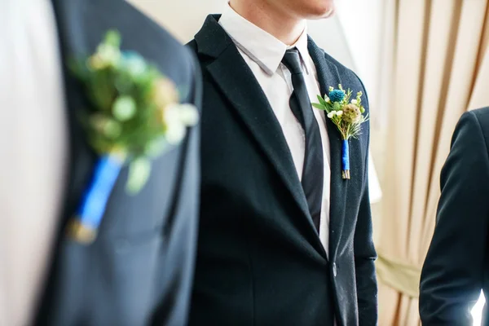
Q1. What is the true length of the suit lapel at pixel <253, 110>, not its size in pixels? Measure in cm. Reply in plain English.
A1. Around 33 cm, longest side.

Q2. between the suit lapel at pixel <253, 110> and the dark suit sleeve at pixel <366, 252> which is further from camera
Reply in plain English.
A2. The more distant is the dark suit sleeve.

